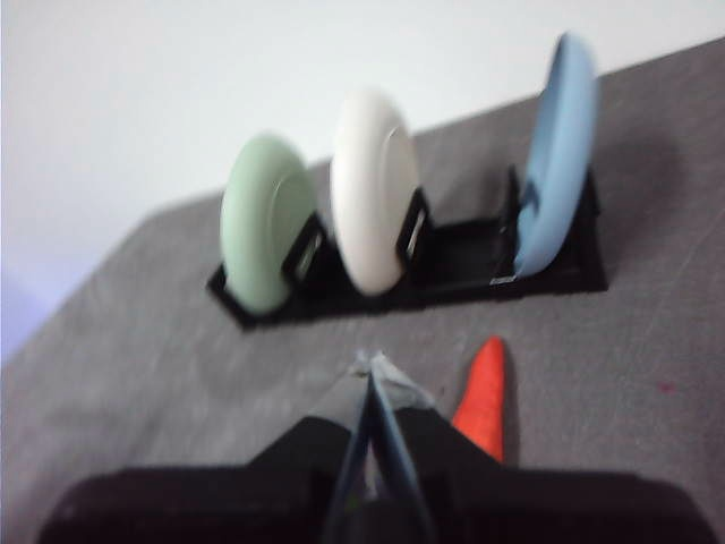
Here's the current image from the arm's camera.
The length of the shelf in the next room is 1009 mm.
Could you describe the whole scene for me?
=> A grey surface stretches across the view, with a plain pale background behind it. A black rack holds a green, a white and a blue plate upright, and a red-orange, tapered object lies in front of it. The dark jaws of a gripper reach in from the bottom of the picture.
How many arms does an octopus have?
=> An octopus has eight arms.
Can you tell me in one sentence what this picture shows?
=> A robot gripper is pointed towards a black rack holding three plates, with a red-orange, carrot-like object lying on the grey surface in front of it.
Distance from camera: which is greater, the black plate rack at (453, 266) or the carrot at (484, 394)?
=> black plate rack
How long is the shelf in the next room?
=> 1009 mm
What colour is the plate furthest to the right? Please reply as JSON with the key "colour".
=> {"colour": "blue"}
